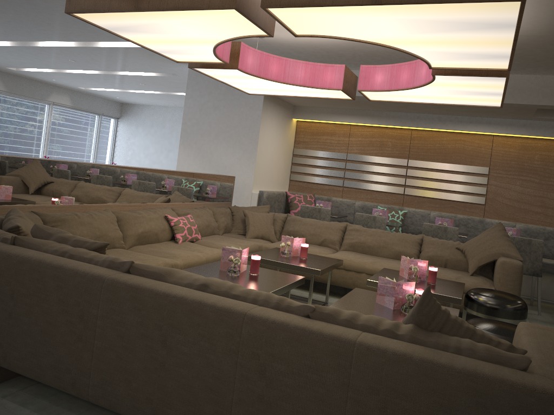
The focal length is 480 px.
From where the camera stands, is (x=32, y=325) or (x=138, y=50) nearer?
(x=32, y=325)

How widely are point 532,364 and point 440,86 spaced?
2473 millimetres

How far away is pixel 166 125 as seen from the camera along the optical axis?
12405 mm

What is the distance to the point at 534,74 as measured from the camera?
16.6 feet

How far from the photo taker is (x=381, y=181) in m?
7.00

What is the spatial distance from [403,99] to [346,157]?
2985 millimetres

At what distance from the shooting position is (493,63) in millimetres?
2763

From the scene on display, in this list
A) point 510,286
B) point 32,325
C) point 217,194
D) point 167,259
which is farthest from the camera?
point 217,194

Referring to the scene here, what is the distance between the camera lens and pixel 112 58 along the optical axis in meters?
6.93

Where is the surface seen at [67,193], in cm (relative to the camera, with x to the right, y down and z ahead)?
(-156, -10, 357)

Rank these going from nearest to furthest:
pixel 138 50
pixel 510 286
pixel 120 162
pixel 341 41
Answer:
pixel 510 286
pixel 341 41
pixel 138 50
pixel 120 162

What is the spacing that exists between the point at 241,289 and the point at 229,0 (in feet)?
4.63

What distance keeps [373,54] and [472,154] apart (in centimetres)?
238

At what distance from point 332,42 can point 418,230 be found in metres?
3.08

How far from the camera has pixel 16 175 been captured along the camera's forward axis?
124 inches

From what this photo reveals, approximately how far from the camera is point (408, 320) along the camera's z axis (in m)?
1.66

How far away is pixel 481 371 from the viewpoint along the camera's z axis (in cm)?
139

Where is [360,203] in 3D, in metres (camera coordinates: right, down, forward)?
(1.20, -0.06, 6.97)

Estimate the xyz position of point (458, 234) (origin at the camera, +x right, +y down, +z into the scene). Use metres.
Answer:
(1.96, 0.29, 5.23)

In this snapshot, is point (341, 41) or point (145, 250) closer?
point (145, 250)

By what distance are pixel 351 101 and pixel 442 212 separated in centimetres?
197

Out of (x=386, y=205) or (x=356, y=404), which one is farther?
(x=386, y=205)

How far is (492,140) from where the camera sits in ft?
21.1
